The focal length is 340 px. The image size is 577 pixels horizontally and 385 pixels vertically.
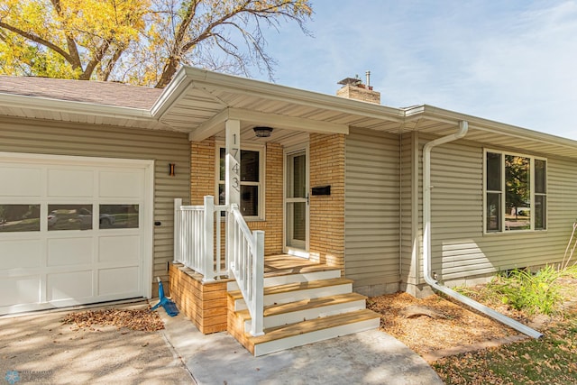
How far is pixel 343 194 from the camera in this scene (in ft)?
16.7

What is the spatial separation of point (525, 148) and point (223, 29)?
36.6ft

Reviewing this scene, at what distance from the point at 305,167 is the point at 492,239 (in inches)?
151

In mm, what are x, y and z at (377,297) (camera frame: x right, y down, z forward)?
(1383, 1629, 5336)

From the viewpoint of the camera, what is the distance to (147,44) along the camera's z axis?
12.6 meters

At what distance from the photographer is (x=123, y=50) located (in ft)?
41.0

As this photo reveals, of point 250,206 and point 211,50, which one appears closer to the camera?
point 250,206

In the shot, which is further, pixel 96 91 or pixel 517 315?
pixel 96 91

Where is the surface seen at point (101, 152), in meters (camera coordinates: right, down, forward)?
(-2.63, -0.56, 4.82)

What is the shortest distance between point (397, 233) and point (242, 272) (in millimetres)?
2961

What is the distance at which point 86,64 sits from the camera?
44.1 ft

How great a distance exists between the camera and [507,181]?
6750 mm

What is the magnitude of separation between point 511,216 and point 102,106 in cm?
740

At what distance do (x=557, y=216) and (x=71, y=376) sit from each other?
9339 millimetres

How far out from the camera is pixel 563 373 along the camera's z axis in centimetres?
327

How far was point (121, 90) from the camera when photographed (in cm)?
639

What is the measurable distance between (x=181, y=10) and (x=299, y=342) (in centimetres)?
1310

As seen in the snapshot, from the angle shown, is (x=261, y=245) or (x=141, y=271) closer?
(x=261, y=245)

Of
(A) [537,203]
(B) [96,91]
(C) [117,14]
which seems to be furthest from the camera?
(C) [117,14]

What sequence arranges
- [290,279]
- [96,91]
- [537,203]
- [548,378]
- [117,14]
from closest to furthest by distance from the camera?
[548,378] < [290,279] < [96,91] < [537,203] < [117,14]

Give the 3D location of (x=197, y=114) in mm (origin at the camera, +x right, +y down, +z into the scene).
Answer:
(-1152, -986, 4355)

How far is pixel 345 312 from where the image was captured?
4230mm

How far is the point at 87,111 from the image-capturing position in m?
4.22
